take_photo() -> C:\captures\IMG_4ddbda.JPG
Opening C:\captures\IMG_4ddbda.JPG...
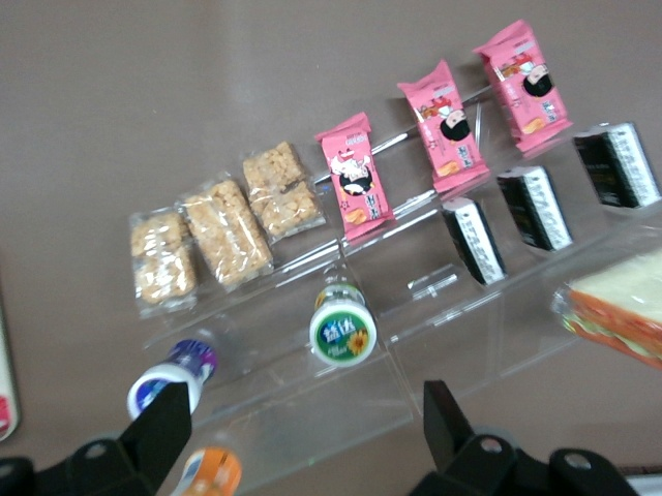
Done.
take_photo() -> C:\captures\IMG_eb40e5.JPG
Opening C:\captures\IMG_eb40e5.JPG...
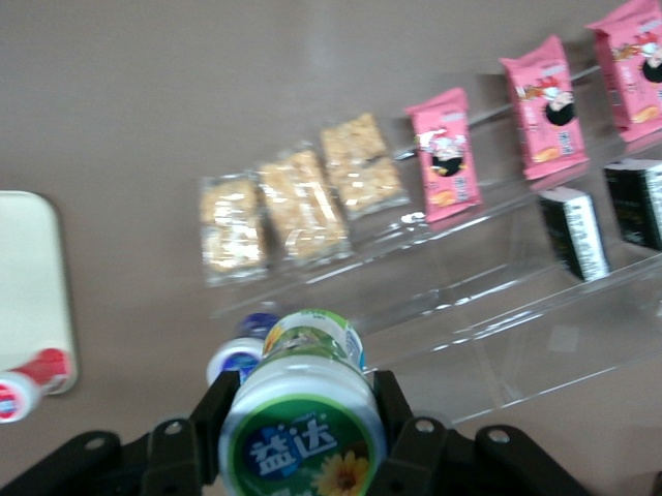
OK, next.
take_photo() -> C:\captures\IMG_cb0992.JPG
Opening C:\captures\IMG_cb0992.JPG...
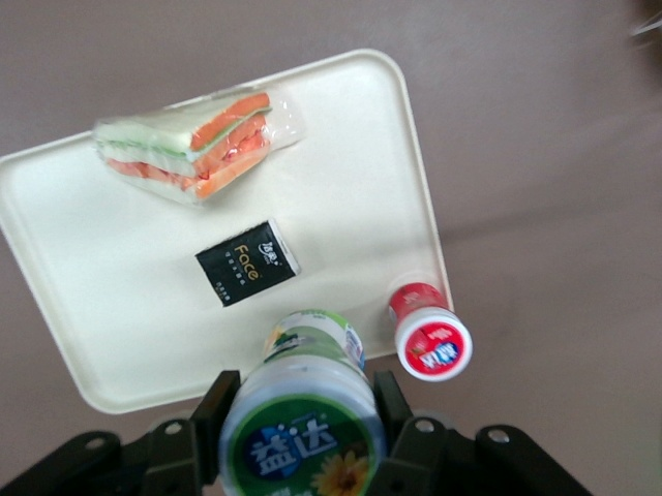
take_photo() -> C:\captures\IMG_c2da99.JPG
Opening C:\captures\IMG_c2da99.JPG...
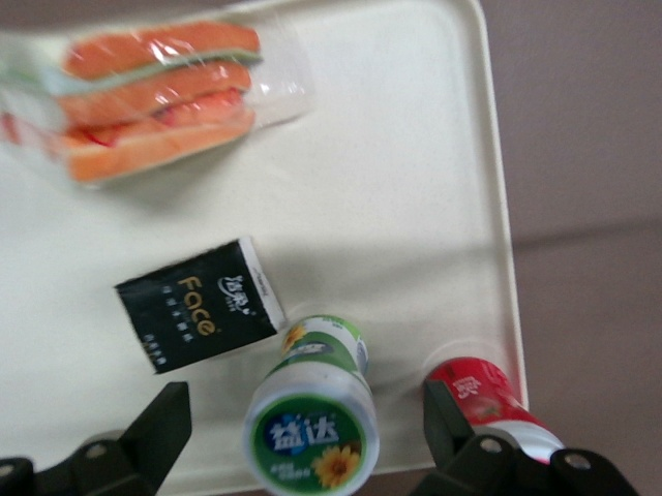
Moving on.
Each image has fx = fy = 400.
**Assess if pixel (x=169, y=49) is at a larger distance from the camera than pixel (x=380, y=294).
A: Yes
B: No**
B

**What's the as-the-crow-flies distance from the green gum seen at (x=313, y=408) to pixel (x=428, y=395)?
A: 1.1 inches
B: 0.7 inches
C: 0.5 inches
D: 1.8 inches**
D

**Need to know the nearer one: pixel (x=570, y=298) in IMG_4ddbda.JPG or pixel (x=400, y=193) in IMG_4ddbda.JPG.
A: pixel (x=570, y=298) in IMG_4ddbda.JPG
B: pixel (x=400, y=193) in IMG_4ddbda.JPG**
A

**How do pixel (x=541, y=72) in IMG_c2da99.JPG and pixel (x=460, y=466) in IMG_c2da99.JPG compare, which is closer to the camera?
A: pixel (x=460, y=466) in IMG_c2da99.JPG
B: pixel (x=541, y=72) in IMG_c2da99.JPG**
A

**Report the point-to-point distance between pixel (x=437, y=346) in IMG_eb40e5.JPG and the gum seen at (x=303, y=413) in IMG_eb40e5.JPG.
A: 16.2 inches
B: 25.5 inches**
A

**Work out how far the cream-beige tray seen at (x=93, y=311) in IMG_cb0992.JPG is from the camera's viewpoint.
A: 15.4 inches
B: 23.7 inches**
A

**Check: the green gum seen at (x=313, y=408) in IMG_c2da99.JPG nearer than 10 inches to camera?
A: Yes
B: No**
A

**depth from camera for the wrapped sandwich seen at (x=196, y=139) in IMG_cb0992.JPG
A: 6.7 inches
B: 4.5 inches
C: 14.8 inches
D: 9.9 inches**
D

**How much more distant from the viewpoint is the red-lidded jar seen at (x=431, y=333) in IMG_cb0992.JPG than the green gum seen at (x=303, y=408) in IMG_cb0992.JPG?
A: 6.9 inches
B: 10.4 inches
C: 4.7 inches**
A

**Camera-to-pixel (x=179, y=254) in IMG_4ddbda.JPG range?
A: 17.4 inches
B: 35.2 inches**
A

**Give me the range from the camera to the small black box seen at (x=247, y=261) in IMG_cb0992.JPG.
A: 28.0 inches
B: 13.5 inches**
B

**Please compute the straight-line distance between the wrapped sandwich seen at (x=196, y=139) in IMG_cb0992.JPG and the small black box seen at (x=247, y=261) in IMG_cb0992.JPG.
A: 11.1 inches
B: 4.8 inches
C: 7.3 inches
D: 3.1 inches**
B

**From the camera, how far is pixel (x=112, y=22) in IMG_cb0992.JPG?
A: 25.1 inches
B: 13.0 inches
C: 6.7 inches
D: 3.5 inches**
B

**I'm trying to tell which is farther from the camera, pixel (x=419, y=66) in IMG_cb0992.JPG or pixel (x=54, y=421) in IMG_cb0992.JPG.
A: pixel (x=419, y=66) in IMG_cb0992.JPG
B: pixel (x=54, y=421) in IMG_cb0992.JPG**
B

